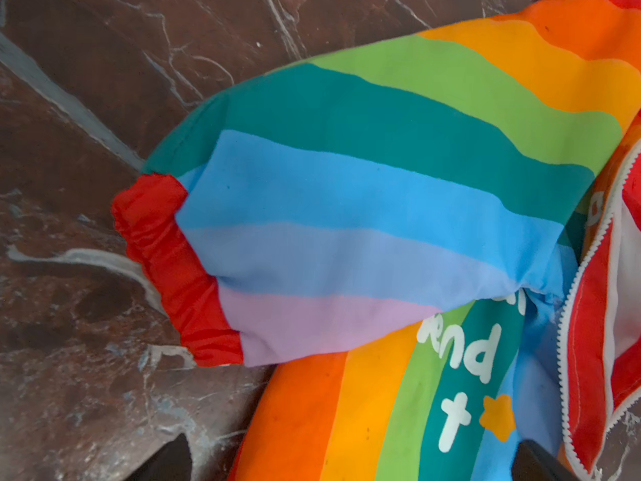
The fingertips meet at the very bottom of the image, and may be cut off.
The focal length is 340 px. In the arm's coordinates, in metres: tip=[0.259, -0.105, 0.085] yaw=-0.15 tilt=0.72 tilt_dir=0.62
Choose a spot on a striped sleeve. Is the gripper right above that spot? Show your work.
Striped sleeve: pixel (366, 199)
Where the gripper would land: (256, 381)
Gap right in the image ≈ 0.049 m
Gap up in the image ≈ 0.082 m
Image right, in the arm's axes = (cos(yaw), sin(yaw)) = (cos(-0.15), sin(-0.15)) = (0.989, -0.149)
Image up, in the arm's axes = (-sin(yaw), cos(yaw)) = (0.149, 0.989)
Move = gap right · image right + gap up · image up = 0.049 · (0.989, -0.149) + 0.082 · (0.149, 0.989) = (0.061, 0.074) m
Goal = tip + move = (0.259, -0.105) + (0.061, 0.074) = (0.320, -0.031) m
Distance to move = √(0.061² + 0.074²) = 0.096 m
Lined up (within 0.02 m)? 0.096 ≥ 0.02, so no
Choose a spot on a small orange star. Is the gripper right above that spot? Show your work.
Small orange star: pixel (497, 421)
Where the gripper would land: (256, 381)
Gap right in the image ≈ 0.125 m
Gap up in the image ≈ -0.032 m
Image right, in the arm's axes = (cos(yaw), sin(yaw)) = (cos(-0.15), sin(-0.15)) = (0.989, -0.149)
Image up, in the arm's axes = (-sin(yaw), cos(yaw)) = (0.149, 0.989)
Move = gap right · image right + gap up · image up = 0.125 · (0.989, -0.149) + (-0.032) · (0.149, 0.989) = (0.119, -0.050) m
Goal = tip + move = (0.259, -0.105) + (0.119, -0.050) = (0.378, -0.155) m
Distance to move = √(0.119² + (-0.050)²) = 0.129 m
Lined up (within 0.02 m)? 0.129 ≥ 0.02, so no
